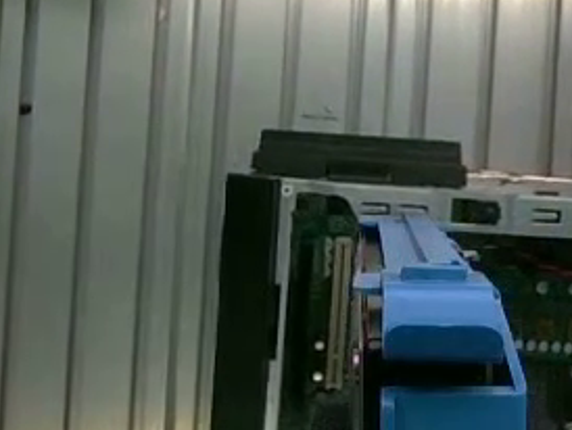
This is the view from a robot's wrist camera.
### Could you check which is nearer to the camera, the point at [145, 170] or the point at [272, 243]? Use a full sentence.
Between the point at [272, 243] and the point at [145, 170], the nearer to the camera turns out to be the point at [272, 243].

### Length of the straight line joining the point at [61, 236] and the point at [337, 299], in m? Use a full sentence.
The 3D distance between the point at [61, 236] and the point at [337, 299] comes to 0.18m.

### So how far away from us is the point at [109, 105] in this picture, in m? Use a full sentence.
The scene depth at the point at [109, 105] is 0.52m.

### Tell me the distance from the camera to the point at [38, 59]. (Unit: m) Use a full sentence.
The estimated depth of the point at [38, 59] from the camera is 0.52m.

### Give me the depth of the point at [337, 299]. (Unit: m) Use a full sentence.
Judging by eye, the point at [337, 299] is 0.48m from the camera.

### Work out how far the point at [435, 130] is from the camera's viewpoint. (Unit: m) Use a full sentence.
The camera is separated from the point at [435, 130] by 0.50m.

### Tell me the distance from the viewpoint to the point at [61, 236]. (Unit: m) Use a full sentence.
The point at [61, 236] sits 0.53m from the camera.

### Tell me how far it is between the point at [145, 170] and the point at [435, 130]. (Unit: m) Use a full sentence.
Going straight from the point at [145, 170] to the point at [435, 130] covers 0.18m.

